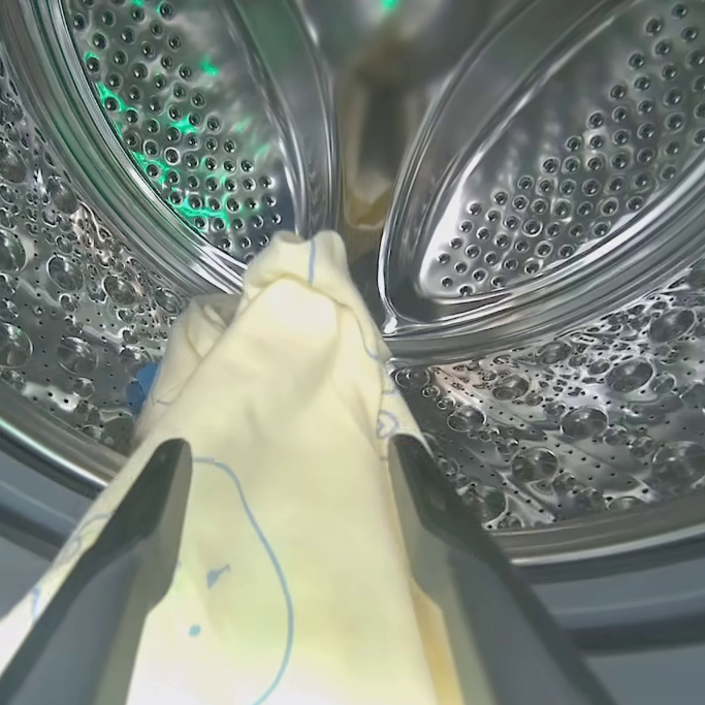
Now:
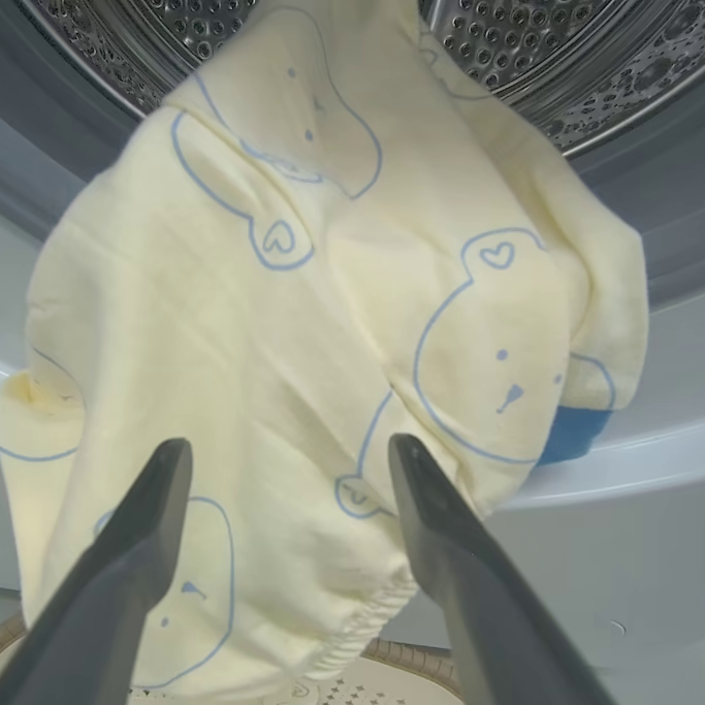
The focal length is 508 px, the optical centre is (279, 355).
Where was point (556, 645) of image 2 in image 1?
on the gripper
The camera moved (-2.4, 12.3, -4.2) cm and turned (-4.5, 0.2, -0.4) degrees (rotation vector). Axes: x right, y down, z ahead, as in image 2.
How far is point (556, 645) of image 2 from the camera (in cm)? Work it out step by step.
Same point in image 1: it moves with the camera, so can't triangulate
Estimated depth: about 5.9 cm
